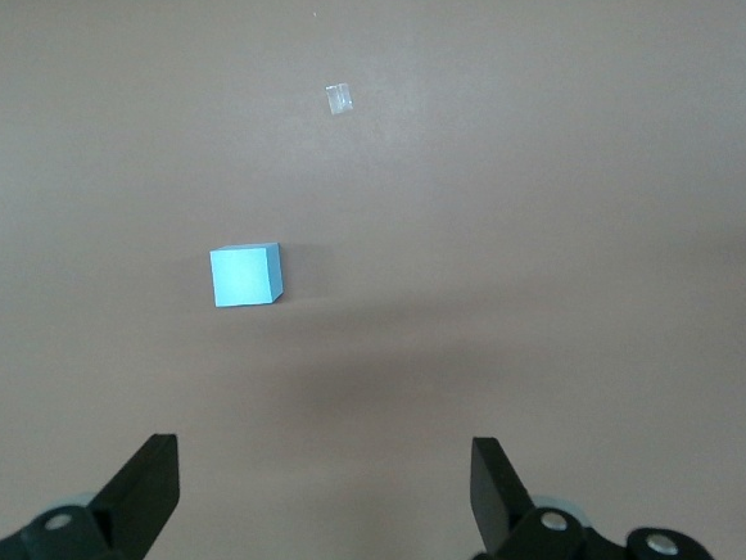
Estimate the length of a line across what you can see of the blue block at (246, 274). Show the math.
True size ~ 6.3 cm
Opposite edges: (244, 246), (249, 306)
Size in pixels = sqrt((249 - 244)**2 + (306 - 246)**2) = 60 px
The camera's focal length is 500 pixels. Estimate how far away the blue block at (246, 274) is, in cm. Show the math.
Depth = focal length * true size / size in pixels = 500 * 6.3 / 60 = 52.5 cm
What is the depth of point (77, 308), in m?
0.592
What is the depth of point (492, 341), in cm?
57.8
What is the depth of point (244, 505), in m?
0.621
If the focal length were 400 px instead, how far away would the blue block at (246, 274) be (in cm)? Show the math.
Depth = focal length * true size / size in pixels = 400 * 6.3 / 60 = 42.0 cm
